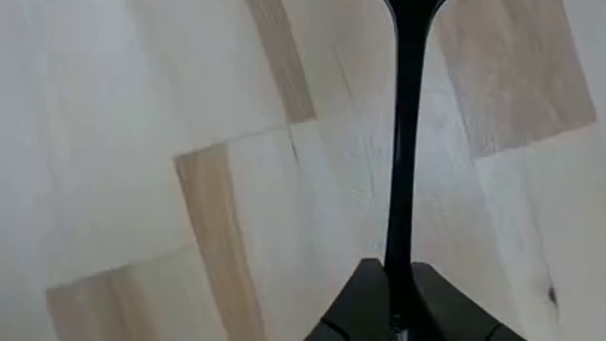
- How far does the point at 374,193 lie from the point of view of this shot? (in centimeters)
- ~14.2 cm
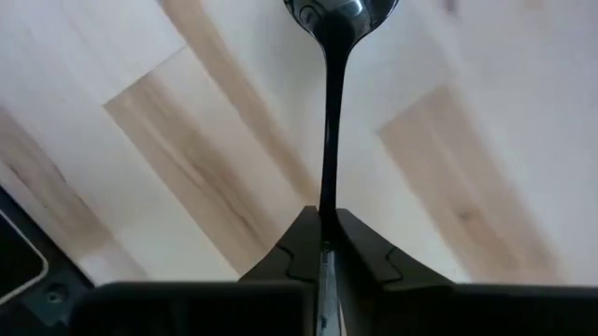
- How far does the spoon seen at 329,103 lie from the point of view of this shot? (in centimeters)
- ~9.1 cm
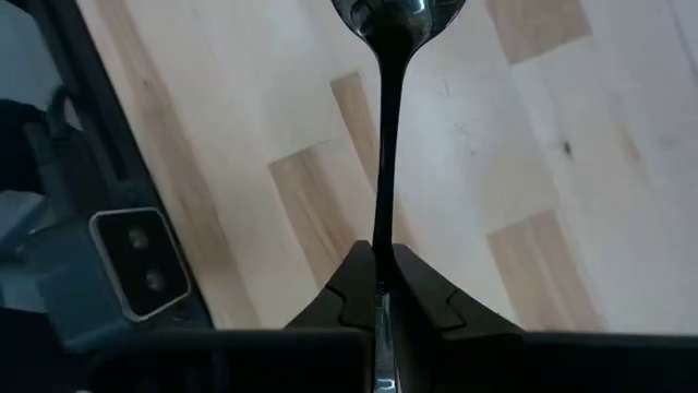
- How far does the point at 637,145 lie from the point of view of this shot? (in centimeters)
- ~17.9 cm
